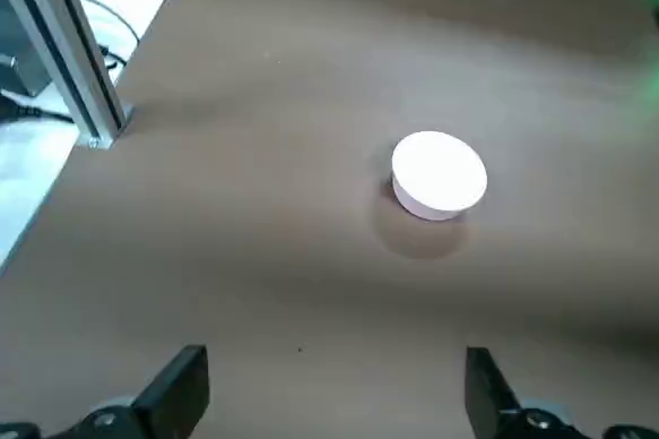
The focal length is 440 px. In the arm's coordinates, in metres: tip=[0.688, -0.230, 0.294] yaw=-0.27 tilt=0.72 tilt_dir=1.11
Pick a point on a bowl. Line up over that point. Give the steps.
Bowl: pixel (438, 174)
Spot straight below the gripper: (306, 438)
Offset right in the image ≈ 0.137 m
Offset up in the image ≈ 0.289 m
Image right, in the arm's axes = (cos(yaw), sin(yaw)) = (cos(-0.27), sin(-0.27)) = (0.964, -0.267)
Image up, in the arm's axes = (-sin(yaw), cos(yaw)) = (0.267, 0.964)
Move = offset right × image right + offset up × image up = 0.137 × (0.964, -0.267) + 0.289 × (0.267, 0.964) = (0.209, 0.242) m
Target = tip + move = (0.688, -0.230) + (0.209, 0.242) = (0.897, 0.012) m
Length of the move = √(0.209² + 0.242²) = 0.320 m
Lined up to begin with (within 0.02 m)? 0.320 ≥ 0.02, so no
